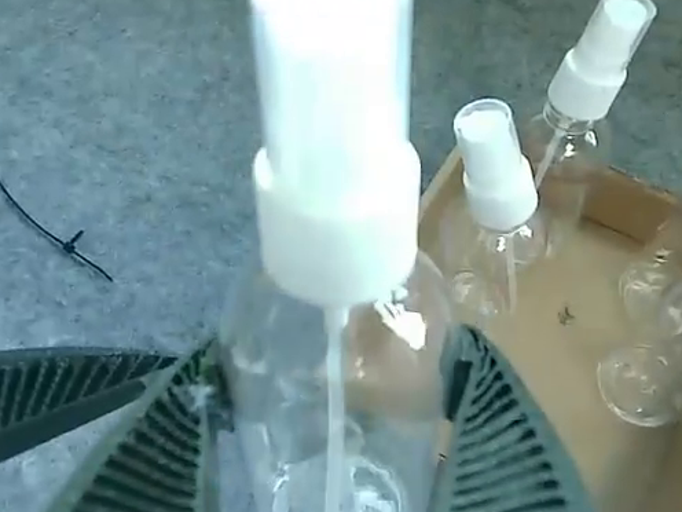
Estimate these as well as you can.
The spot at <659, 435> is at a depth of 27.5 centimetres.
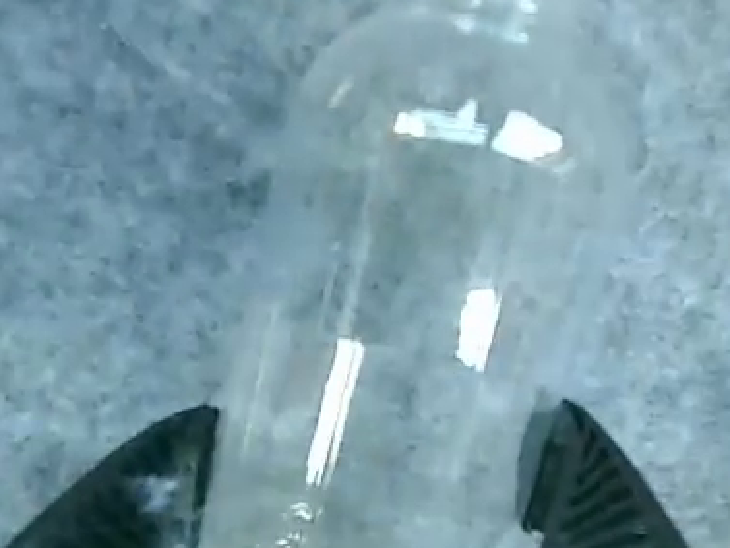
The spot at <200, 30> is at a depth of 12.2 centimetres.
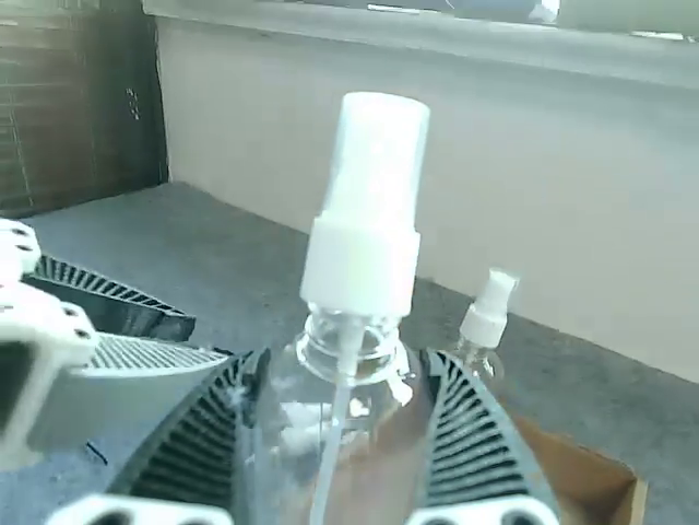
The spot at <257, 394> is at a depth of 10.7 centimetres.
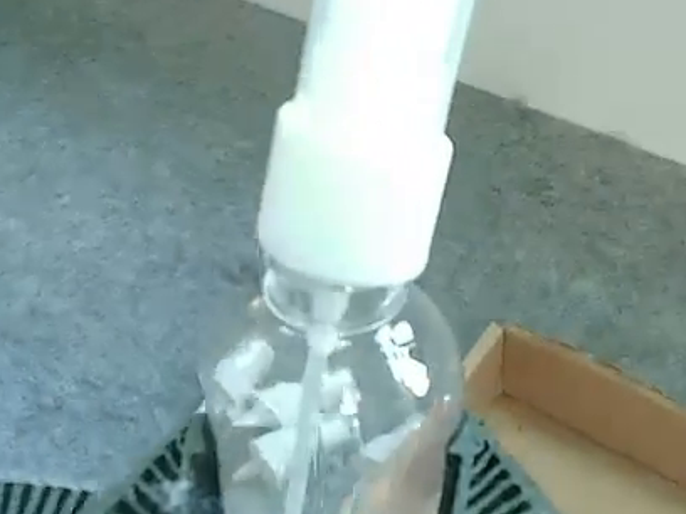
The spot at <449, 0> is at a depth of 9.9 centimetres.
